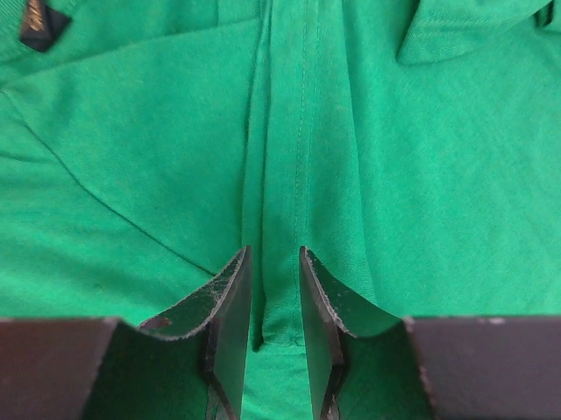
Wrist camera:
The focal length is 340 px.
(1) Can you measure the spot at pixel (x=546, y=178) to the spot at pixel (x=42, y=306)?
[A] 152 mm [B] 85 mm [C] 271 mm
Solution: C
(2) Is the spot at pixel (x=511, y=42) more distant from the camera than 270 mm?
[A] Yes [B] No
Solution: B
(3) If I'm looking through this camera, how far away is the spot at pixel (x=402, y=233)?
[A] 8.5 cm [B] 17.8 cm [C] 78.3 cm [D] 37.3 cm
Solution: B
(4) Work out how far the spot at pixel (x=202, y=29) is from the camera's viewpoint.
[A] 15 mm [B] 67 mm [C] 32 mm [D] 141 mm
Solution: D
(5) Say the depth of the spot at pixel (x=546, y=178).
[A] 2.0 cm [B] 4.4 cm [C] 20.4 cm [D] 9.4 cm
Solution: C
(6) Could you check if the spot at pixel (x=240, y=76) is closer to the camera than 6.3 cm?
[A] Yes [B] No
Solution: B
